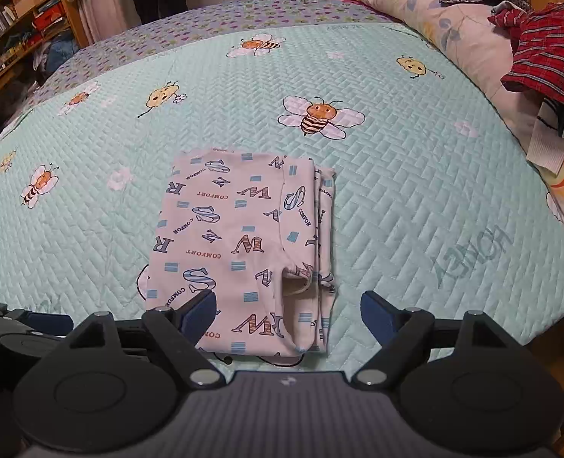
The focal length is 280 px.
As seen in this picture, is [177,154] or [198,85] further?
[198,85]

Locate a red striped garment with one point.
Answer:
(552, 59)

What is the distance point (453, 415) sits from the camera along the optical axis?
3.9cm

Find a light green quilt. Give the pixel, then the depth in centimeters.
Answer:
(422, 192), 32.7 centimeters

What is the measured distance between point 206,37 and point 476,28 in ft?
2.711

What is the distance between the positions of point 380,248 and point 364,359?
0.119 metres

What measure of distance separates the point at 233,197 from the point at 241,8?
121.5cm

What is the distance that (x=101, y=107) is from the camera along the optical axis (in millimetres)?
572

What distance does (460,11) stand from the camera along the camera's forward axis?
18.12 inches

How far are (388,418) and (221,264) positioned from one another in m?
0.245

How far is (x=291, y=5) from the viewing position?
0.988m

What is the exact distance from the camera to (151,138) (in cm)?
45.0

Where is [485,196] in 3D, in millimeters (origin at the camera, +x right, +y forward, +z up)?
(277, 315, 45)

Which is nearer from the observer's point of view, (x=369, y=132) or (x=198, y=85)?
(x=369, y=132)

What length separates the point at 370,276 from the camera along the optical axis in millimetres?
278

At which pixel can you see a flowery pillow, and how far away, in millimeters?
(460, 37), 473 millimeters

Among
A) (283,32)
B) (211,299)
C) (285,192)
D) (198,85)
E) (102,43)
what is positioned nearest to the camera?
(211,299)

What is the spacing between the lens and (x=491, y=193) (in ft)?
1.037

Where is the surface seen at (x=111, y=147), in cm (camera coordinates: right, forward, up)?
(-32.5, 45.5, 15.3)

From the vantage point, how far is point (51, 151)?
0.499 metres
